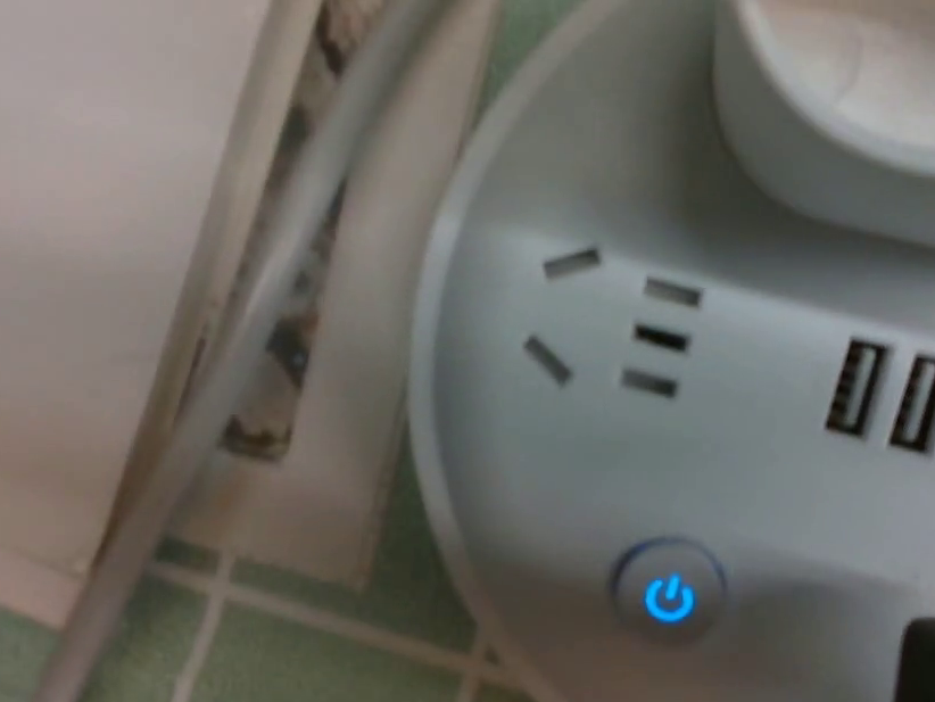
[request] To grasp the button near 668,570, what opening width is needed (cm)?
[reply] Roughly 1.6 cm.
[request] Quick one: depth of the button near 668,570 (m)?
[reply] Looks like 0.144 m.
